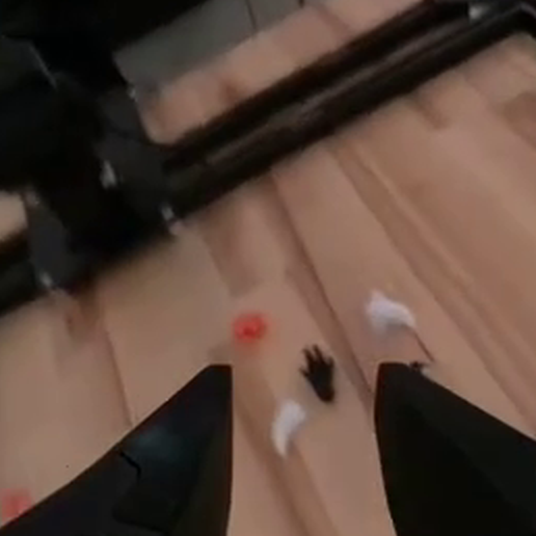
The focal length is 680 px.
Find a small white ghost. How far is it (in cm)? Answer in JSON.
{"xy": [389, 314], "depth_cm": 41.6}
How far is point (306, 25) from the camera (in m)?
0.644
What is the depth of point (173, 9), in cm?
249.0
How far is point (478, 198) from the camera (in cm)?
44.7
